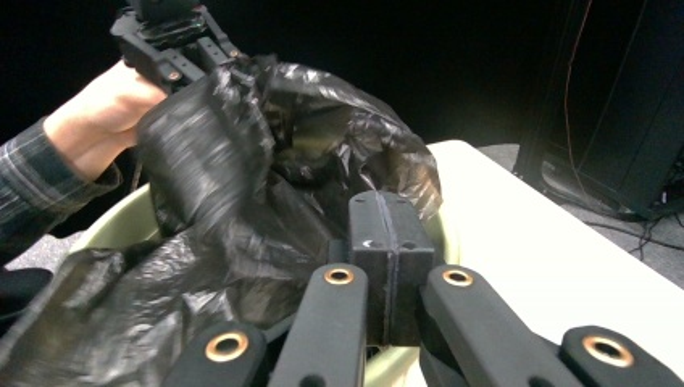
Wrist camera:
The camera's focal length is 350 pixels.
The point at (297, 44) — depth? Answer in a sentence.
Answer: The point at (297, 44) is at a depth of 45.4 in.
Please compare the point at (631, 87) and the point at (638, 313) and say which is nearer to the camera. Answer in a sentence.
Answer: Comparing how far the point at (631, 87) and the point at (638, 313) are from the camera, the nearer is the point at (638, 313).
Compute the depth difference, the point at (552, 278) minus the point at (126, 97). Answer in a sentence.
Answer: Relative to the point at (126, 97), the point at (552, 278) is further back by 5.1 in.
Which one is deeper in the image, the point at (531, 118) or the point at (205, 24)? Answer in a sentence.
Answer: Of the point at (205, 24) and the point at (531, 118), the one sitting further away is the point at (531, 118).
